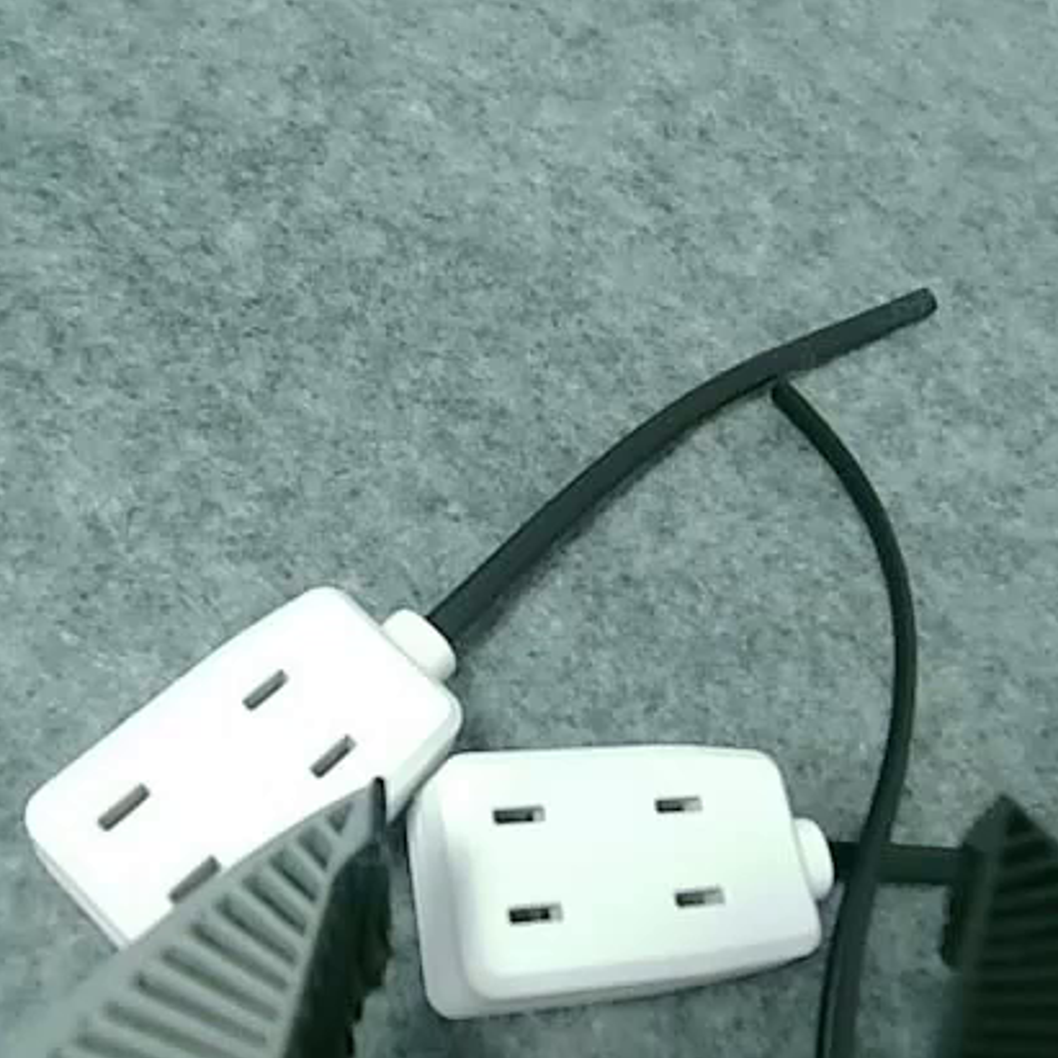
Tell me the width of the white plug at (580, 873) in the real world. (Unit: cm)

3.0 cm

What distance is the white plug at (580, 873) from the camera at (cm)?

14.1 cm

